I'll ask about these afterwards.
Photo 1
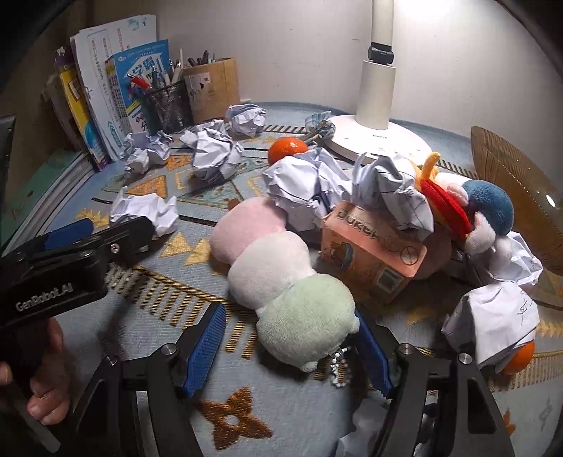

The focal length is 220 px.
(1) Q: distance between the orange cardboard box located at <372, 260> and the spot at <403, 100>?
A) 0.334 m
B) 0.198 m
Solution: A)
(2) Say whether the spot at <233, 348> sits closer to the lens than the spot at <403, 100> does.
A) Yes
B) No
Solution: A)
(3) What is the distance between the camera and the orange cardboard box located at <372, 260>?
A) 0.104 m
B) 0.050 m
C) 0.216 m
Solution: A)
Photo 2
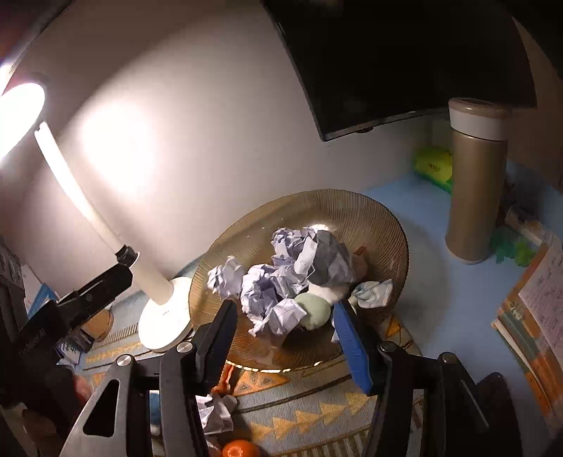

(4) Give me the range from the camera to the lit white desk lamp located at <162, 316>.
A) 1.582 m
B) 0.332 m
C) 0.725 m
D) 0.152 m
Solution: B)
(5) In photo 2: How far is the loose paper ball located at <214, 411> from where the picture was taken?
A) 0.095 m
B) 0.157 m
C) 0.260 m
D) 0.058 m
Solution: B)
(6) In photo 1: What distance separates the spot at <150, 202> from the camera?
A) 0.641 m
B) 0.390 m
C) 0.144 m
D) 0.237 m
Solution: C)
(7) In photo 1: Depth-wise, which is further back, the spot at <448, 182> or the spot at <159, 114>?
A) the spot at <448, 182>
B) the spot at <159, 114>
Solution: B)
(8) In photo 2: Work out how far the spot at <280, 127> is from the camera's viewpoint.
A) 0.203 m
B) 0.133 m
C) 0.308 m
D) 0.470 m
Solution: C)
